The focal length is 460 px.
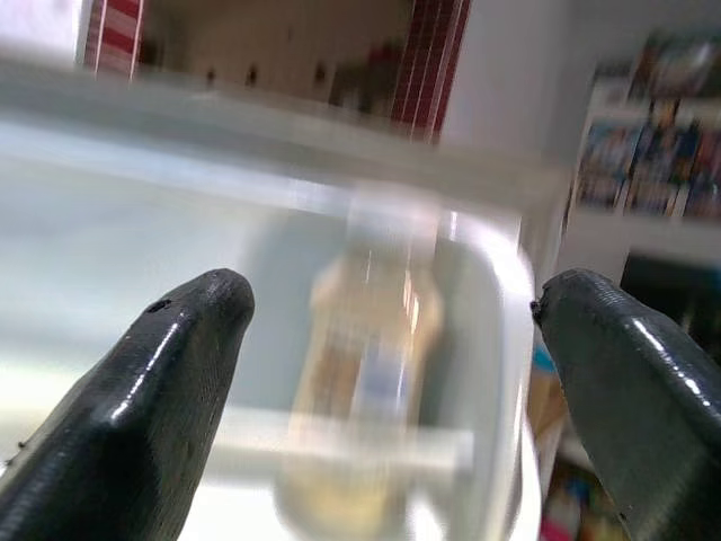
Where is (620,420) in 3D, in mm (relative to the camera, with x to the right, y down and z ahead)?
(42, 25, 73)

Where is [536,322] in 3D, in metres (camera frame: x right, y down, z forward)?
(0.039, 0.013, 0.102)

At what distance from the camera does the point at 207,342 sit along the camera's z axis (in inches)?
3.01

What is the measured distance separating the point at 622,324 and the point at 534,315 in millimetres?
29

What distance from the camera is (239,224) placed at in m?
0.189

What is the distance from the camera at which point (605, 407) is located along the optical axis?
77 millimetres

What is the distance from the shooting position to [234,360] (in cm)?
9.5

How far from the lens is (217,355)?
0.082 meters

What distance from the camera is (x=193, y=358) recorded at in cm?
7.2

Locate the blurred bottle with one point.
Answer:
(372, 373)

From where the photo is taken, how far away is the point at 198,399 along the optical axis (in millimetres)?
75

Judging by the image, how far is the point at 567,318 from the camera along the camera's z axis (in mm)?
89

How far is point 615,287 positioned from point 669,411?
0.029 meters

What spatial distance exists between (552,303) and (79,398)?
0.279 feet
